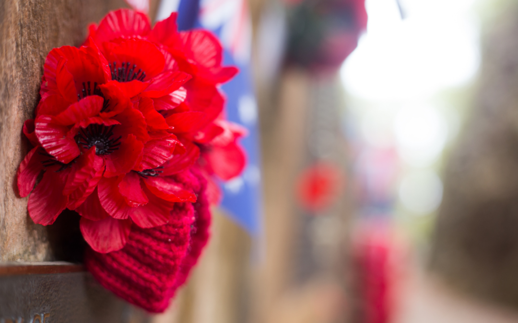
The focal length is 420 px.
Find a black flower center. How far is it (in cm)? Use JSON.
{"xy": [99, 139], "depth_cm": 26.3}
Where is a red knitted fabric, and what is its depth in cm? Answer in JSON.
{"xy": [157, 253], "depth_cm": 28.3}
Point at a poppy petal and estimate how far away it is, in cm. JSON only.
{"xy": [136, 56], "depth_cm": 26.8}
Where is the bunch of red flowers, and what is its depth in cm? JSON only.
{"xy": [127, 127], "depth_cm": 25.9}
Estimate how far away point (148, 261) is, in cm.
28.5
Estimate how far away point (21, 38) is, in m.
0.250
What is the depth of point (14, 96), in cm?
24.4
